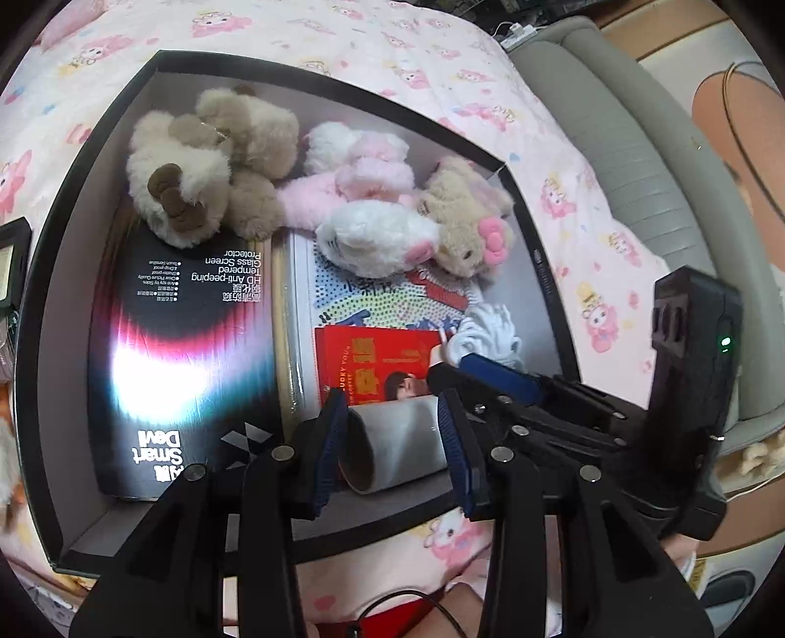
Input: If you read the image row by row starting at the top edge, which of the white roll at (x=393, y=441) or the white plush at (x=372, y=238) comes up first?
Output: the white plush
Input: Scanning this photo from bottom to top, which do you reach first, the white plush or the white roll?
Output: the white roll
